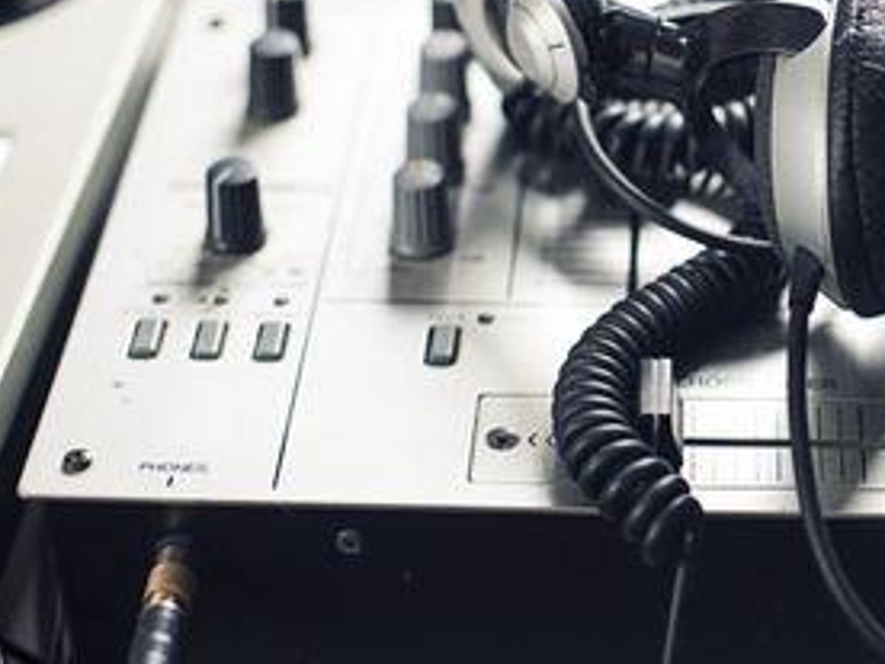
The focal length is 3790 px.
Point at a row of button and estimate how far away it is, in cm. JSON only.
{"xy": [206, 338], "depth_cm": 89.9}
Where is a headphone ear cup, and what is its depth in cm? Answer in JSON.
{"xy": [883, 136], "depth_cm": 84.9}
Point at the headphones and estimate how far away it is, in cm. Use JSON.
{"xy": [854, 59], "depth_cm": 84.8}
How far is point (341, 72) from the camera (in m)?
1.007
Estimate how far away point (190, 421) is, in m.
0.873
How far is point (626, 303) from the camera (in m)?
0.901
